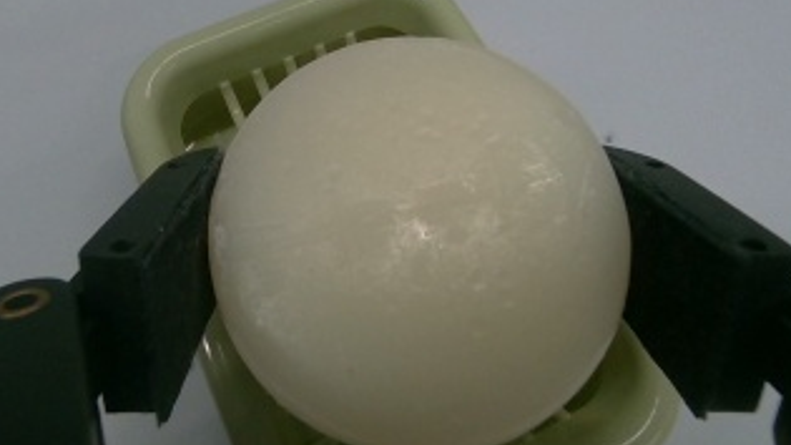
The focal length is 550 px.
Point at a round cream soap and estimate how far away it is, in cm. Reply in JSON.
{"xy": [420, 225], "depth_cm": 7.0}
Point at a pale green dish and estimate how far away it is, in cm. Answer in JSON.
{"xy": [202, 81], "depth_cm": 13.2}
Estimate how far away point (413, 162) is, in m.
0.073
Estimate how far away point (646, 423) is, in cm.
9.9
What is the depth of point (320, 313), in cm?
7.0
